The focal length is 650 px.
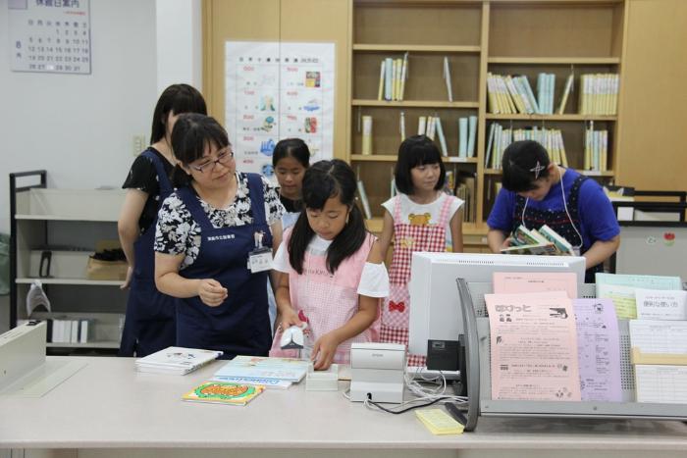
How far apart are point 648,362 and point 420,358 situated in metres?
0.63

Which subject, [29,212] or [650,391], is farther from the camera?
[29,212]

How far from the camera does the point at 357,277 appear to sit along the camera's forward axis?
2.05 m

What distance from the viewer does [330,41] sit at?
4.17 m

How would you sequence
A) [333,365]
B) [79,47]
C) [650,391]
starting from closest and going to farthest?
[650,391]
[333,365]
[79,47]

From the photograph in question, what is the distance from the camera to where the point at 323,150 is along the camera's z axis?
4.26 meters

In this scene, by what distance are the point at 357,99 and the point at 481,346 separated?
321 centimetres

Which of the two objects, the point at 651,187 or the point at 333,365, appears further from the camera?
the point at 651,187

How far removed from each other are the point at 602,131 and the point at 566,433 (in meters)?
3.24

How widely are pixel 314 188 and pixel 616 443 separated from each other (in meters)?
1.07

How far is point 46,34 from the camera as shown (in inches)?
172

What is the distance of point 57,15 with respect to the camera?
4.36 metres

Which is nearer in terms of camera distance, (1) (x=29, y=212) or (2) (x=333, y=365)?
(2) (x=333, y=365)

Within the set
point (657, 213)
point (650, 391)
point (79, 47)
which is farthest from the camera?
point (79, 47)

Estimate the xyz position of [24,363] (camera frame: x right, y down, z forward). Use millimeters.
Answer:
(-873, 367, 1771)

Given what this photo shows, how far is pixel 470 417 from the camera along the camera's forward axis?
145 centimetres

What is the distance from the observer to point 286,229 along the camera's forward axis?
2387 mm

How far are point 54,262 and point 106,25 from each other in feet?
5.36

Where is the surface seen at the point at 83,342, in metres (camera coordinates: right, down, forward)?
(-1.63, 0.71, 4.07)

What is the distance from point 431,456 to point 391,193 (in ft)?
10.3

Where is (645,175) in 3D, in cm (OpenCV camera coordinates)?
(195, -35, 419)

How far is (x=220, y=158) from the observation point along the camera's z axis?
1.94 m

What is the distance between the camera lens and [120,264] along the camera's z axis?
3.98 meters
